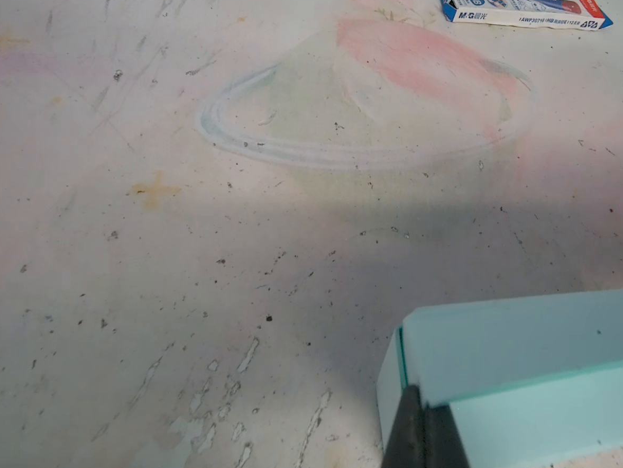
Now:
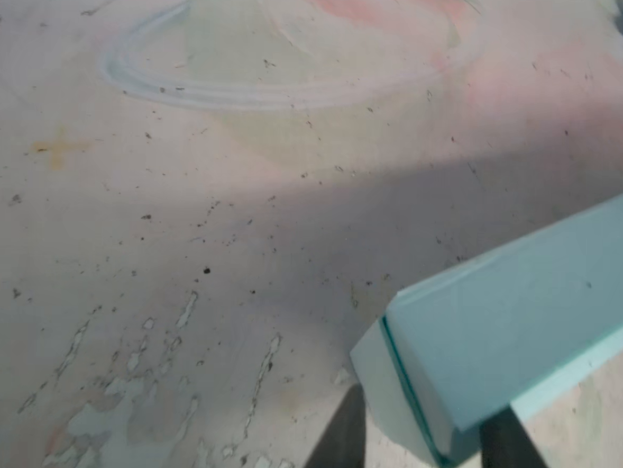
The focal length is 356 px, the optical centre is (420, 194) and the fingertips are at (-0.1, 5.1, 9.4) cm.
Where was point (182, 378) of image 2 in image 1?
[237, 424]
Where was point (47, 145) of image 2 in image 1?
[145, 188]
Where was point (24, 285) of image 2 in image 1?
[111, 316]
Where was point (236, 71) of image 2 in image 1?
[310, 131]
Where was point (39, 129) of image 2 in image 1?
[141, 172]
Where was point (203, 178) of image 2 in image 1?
[273, 228]
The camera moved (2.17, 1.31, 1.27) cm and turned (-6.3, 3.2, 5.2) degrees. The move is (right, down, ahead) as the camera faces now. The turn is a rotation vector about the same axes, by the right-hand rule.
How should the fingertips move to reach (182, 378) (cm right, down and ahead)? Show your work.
Match in image 1: (237, 424)
Lens distortion: small
With the camera's turn undone = (237, 424) rotated by (6.3, -3.2, -5.2) degrees = (243, 393)
Shift in x = 243 - 182 = 61 px
Pixels from centre = 243 - 420 = -177 px
Depth = (focal length × move right - pixels from centre × move ahead) / shift = (356 × 2.17 - (-177) × 1.27) / 61 = (772.52 - (-224.79)) / 61 = 997.31 / 61 = 16.3 cm
Right of the camera ≈ -10.8 cm
Down from the camera ≈ 7.8 cm
From the fingertips = (right, down, depth) - fingertips = (-10.8, 7.8, 16.3) - (-0.1, 5.1, 9.4) = (-10.7, 2.7, 6.9) cm
Would the fingertips close on that exact spot? no
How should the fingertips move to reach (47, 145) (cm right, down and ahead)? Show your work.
Match in image 1: (145, 188)
Lens distortion: small
With the camera's turn undone = (145, 188) rotated by (6.3, -3.2, -5.2) degrees = (109, 175)
Shift in x = 109 - 47 = 62 px
Pixels from centre = 109 - 420 = -311 px
Depth = (focal length × move right - pixels from centre × move ahead) / shift = (356 × 2.17 - (-311) × 1.27) / 62 = (772.52 - (-394.97)) / 62 = 1167.49 / 62 = 18.8 cm
Right of the camera = (x - centre x) × depth / focal length = (47 - 420) × 18.8 / 356 = -19.7 cm
Down from the camera = (y - centre y) × depth / focal length = (145 - 194) × 18.8 / 356 = -2.6 cm
From the fingertips = (right, down, depth) - fingertips = (-19.7, -2.6, 18.8) - (-0.1, 5.1, 9.4) = (-19.6, -7.7, 9.4) cm
Would the fingertips close on that exact spot? no
